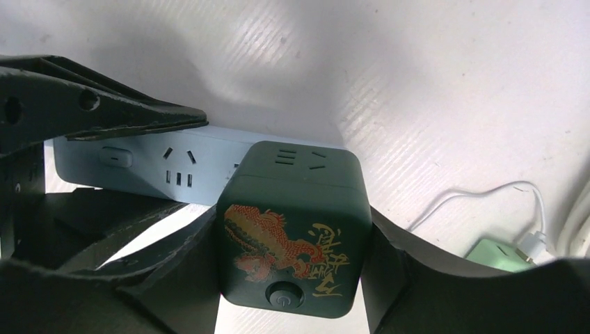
The physical width of the dark green socket cube comes out to 2.1 in.
In the depth comparison of the pale blue power strip and the dark green socket cube, the closer one is the dark green socket cube.
